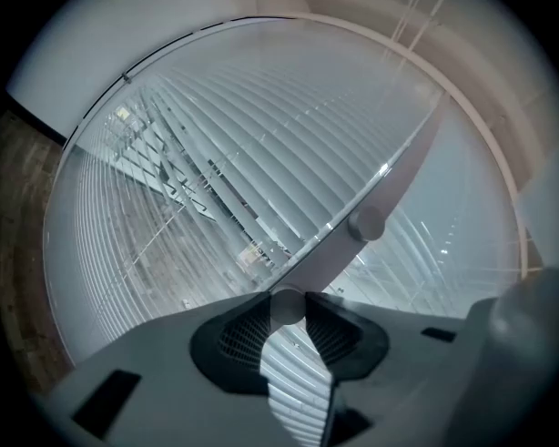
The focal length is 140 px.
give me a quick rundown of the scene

A big round shiny surface fills most of the view, covered in pale striped patterns that look like reflections of blinds. A flat bar with rounded pieces on it runs diagonally across it. The gripper is at the bottom, with pale walls around the top.

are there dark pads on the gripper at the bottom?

Yes, there are dark pads on it.

what depth is the small round knob at (287, 305) at
Measure in inches. No need to be exact.

4 inches.

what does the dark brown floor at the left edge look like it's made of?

It looks like wood.

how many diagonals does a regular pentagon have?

A regular pentagon has five diagonals.

